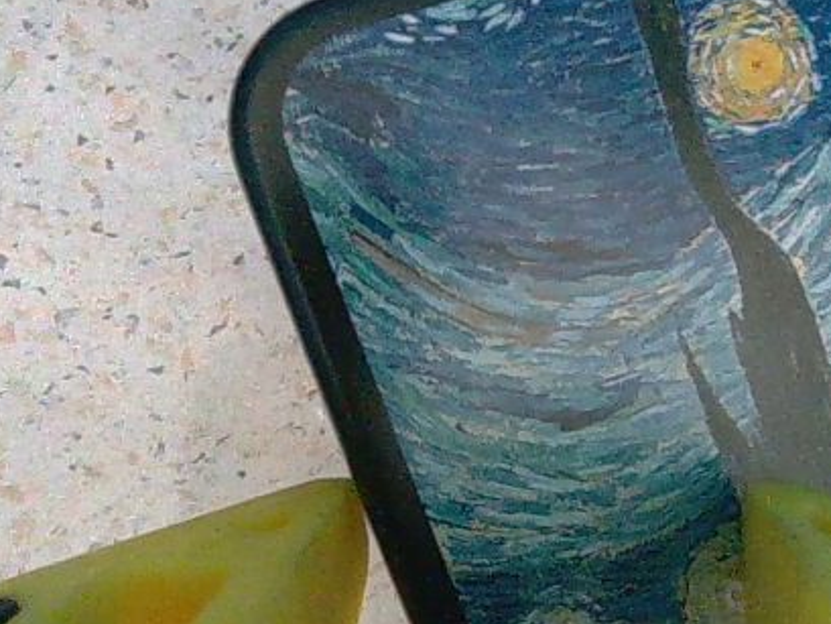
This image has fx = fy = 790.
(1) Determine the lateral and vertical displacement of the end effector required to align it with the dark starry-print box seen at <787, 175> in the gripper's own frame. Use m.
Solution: 0.029 metres right, 0.035 metres up
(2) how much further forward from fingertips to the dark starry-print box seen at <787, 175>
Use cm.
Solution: 2.2 centimetres
